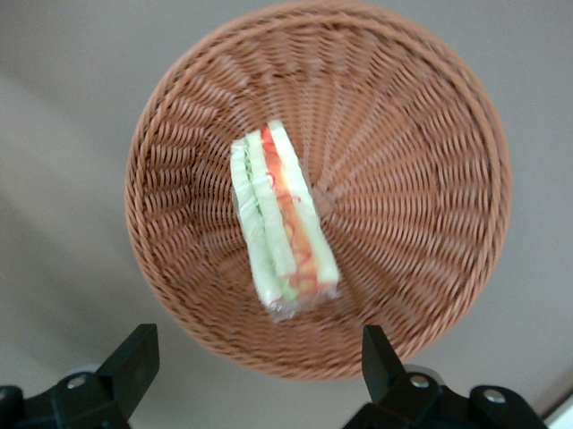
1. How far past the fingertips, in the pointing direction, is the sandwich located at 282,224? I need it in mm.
approx. 57 millimeters
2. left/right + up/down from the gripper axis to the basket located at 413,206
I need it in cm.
right: 12.0 centimeters, then up: 4.1 centimeters
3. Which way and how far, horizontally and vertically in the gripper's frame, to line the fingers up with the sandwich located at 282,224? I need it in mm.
right: 9 millimeters, then up: 40 millimeters
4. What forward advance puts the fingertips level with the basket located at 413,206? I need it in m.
approx. 0.143 meters
